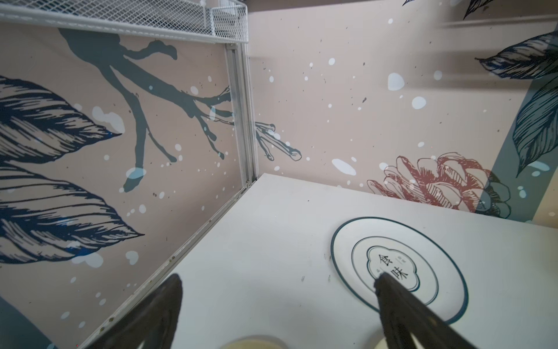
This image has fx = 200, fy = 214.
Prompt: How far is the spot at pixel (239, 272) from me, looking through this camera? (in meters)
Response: Approximately 0.313m.

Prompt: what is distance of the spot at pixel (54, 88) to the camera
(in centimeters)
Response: Approximately 22.2cm.

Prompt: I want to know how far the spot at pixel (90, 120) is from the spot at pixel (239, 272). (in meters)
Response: Approximately 0.286m.

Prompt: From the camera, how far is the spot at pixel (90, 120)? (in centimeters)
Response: Approximately 25.5cm.

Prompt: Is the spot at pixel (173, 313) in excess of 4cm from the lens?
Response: Yes.

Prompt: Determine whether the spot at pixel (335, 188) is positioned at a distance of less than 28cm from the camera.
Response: No.

